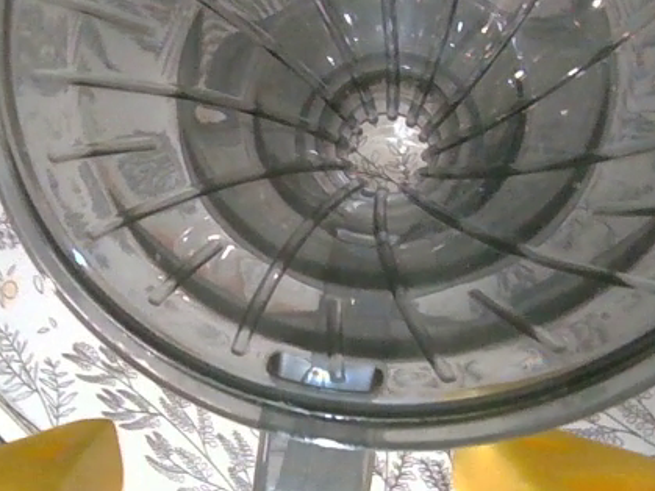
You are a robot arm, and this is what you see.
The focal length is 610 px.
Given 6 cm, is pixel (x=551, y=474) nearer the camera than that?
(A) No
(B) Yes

(A)

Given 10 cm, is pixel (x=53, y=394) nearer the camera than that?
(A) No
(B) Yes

(A)

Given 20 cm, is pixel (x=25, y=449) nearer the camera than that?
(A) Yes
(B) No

(A)

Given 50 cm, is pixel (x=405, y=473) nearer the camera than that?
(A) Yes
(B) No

(A)

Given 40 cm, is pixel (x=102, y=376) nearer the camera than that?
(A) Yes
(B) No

(A)

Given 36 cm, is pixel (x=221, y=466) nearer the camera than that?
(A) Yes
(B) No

(A)

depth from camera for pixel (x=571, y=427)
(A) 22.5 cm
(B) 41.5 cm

(A)

